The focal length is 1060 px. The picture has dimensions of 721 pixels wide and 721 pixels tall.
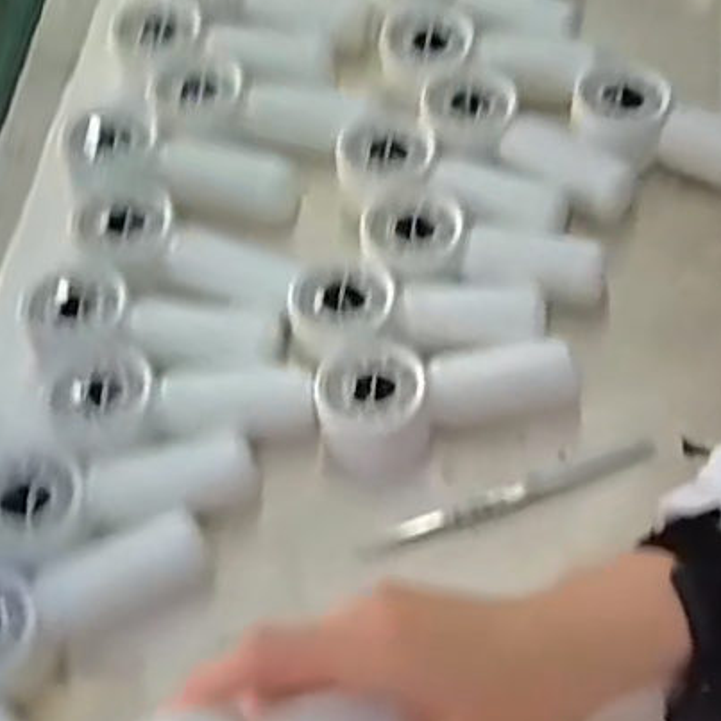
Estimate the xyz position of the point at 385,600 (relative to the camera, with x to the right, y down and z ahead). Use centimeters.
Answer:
(0.8, 7.6, 32.8)

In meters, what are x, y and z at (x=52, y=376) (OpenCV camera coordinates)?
(-0.128, 0.009, 0.470)

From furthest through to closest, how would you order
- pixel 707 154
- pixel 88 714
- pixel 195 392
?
pixel 707 154
pixel 195 392
pixel 88 714

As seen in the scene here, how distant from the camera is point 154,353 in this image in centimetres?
46.8

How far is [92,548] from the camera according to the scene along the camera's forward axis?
427 millimetres

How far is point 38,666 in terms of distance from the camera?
1.380ft

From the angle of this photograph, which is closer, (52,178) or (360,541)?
(360,541)

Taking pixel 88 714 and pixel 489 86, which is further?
pixel 489 86

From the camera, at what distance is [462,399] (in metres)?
0.448

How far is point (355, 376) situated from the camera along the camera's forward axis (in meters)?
0.457

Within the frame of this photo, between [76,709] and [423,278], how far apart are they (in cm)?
22.8

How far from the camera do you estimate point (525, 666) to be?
1.032ft

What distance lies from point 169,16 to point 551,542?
33.8 cm

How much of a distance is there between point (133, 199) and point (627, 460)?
257 millimetres

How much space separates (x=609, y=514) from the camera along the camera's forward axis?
427 millimetres

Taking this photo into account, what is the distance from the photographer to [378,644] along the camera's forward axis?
0.314 metres

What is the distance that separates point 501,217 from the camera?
0.491 m

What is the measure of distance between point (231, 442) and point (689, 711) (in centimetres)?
21.6

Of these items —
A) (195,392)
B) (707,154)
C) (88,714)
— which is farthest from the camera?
(707,154)

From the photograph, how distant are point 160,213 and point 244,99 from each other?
0.250ft

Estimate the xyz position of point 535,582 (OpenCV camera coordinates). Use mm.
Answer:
(72, 91, 422)

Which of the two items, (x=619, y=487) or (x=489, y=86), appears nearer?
(x=619, y=487)

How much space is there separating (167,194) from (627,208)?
0.217 metres
